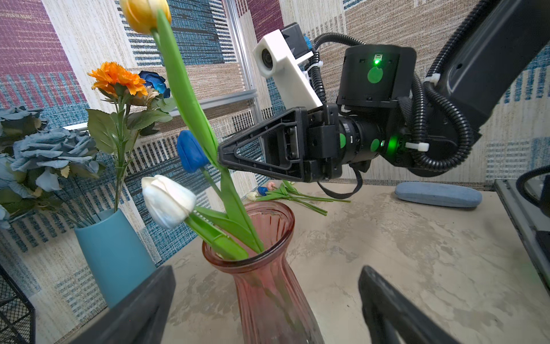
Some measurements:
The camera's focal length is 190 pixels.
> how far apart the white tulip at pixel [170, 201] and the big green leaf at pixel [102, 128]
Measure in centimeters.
32.0 cm
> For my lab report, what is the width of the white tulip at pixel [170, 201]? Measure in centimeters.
4.0 cm
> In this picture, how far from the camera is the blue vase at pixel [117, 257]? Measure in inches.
14.0 in
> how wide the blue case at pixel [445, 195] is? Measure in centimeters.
5.1 cm
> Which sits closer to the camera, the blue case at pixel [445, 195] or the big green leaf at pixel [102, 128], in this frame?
The big green leaf
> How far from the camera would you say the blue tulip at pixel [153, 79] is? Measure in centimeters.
43.9 cm
